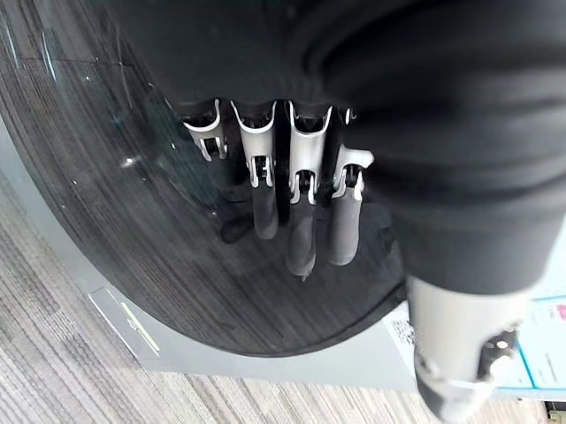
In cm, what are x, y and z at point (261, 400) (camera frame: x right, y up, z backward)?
(-7.0, -43.9, -70.6)

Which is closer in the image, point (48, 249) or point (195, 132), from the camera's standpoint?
point (195, 132)

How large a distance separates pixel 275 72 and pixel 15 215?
1.950ft

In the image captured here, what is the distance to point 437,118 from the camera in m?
0.049

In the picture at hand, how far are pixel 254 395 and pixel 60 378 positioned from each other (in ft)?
1.367

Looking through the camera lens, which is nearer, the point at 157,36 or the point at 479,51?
the point at 479,51

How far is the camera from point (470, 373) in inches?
2.79

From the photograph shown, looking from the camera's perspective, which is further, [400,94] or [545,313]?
[545,313]

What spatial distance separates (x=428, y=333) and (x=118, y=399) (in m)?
0.604

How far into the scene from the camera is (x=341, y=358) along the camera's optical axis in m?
0.231

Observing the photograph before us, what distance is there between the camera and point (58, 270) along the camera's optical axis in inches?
18.80

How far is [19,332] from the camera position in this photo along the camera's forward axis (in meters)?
0.423

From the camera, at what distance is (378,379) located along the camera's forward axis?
228 millimetres

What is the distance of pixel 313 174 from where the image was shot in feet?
0.355

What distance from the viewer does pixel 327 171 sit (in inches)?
4.34

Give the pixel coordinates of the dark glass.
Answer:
[133, 222]

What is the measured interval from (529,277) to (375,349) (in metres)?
0.169

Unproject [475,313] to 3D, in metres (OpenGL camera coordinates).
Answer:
(0.043, -0.019, -0.063)
